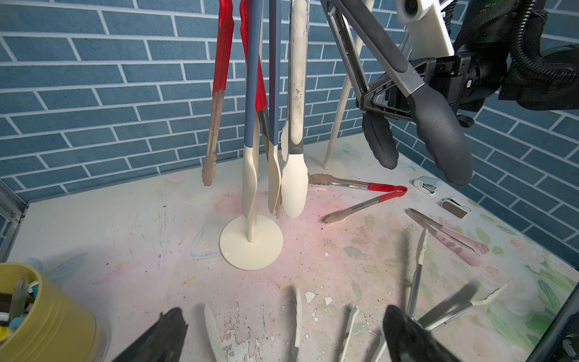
By how much, and which way, is the yellow cup at (57, 336) off to the side of the gripper? Round it. Reply in plain English. -> Relative to the jaws, the side-to-side position of the yellow cup at (57, 336) is 25 centimetres left.
10 centimetres forward along the gripper axis — would that still leave it short of the yellow cup at (57, 336)? -> no
I'd like to know the vertical offset, gripper frame, from my fingers' line to the yellow cup at (57, 336). Round it. Reply in plain English. -> The tool-frame vertical offset from the gripper line to the yellow cup at (57, 336) comes out to 14 centimetres down.
